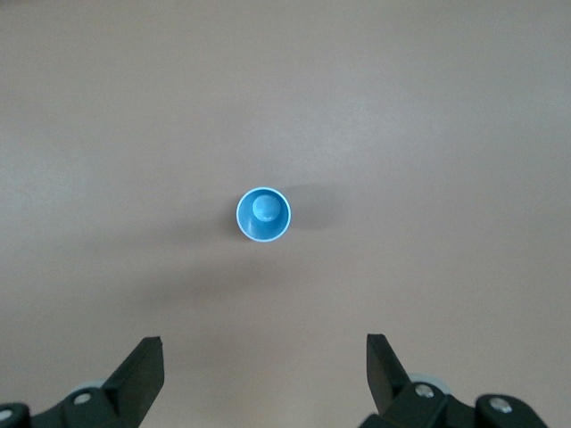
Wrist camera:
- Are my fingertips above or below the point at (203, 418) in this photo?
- above
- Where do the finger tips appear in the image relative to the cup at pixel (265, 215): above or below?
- below
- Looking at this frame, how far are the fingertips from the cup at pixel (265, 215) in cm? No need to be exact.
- roughly 43 centimetres
